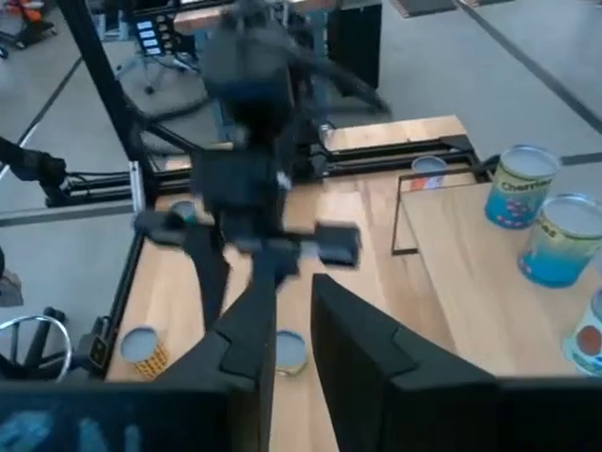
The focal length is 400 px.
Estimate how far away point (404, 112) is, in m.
2.722
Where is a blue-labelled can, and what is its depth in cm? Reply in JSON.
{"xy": [528, 165], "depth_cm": 51.9}
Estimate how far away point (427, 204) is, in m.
0.631
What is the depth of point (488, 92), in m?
2.740
